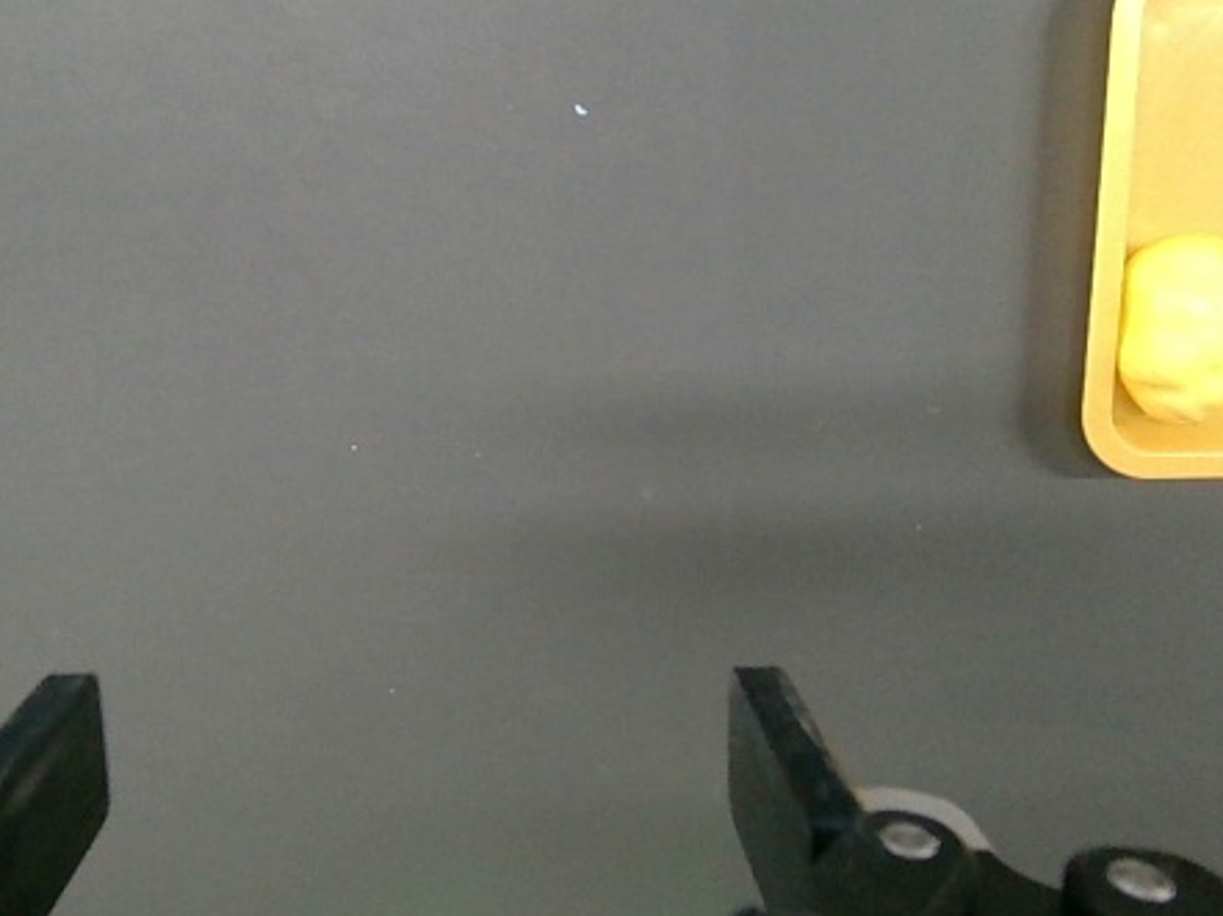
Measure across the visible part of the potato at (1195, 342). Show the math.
True size ~ 9.0 cm
Edge pixels: (1195, 236), (1195, 422)
Apparent size = 422 - 236 = 186 px
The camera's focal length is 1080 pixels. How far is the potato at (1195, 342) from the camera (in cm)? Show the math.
Distance from the camera = focal length * true size / apparent size = 1080 * 9.0 / 186 = 52.3 cm
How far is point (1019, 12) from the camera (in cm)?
52.6
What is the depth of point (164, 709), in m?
0.621
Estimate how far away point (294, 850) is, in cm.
63.6
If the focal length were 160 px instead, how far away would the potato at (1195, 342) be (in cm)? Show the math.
Distance from the camera = focal length * true size / apparent size = 160 * 9.0 / 186 = 7.7 cm
